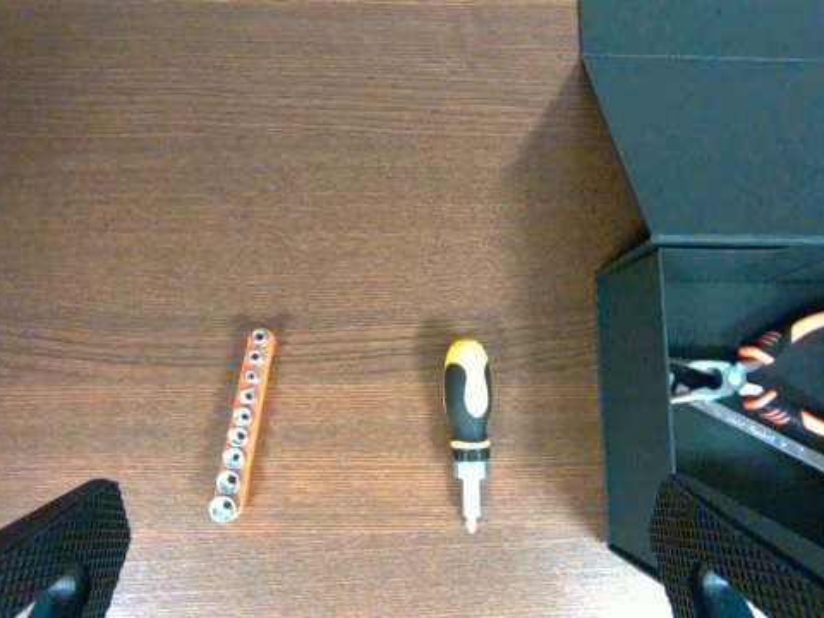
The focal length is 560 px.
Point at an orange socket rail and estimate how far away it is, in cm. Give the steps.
Pixel: (248, 411)
Edges: (224, 523), (267, 330)
Apparent span = √((267 - 224)² + (523 - 330)²) = 198 px
Physical span ≈ 12.0 cm
Distance from the camera = focal length · physical span / apparent span = 560 · 12.0 / 198 = 33.9 cm
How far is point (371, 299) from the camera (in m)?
0.380
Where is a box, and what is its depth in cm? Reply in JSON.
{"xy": [787, 181], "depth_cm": 33.6}
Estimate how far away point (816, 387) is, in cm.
37.7
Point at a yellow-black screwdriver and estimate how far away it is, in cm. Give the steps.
Pixel: (466, 361)
Edges: (467, 340), (467, 529)
Apparent span = 529 - 340 = 189 px
Physical span ≈ 12.0 cm
Distance from the camera = focal length · physical span / apparent span = 560 · 12.0 / 189 = 35.6 cm
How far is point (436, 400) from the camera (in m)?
0.370
